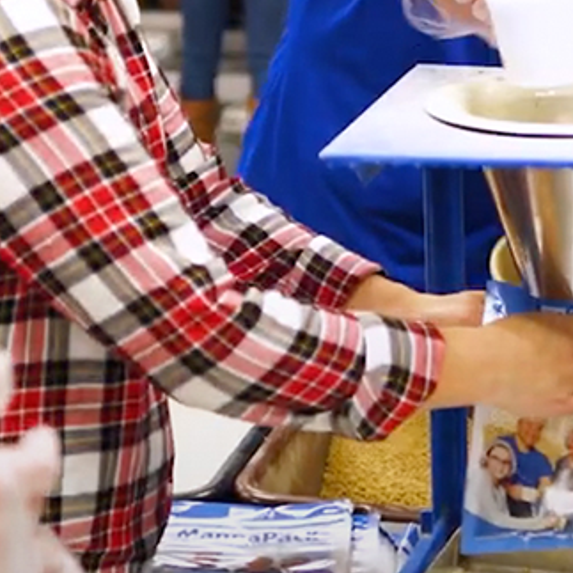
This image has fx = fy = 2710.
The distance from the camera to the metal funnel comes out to 2.10 m.
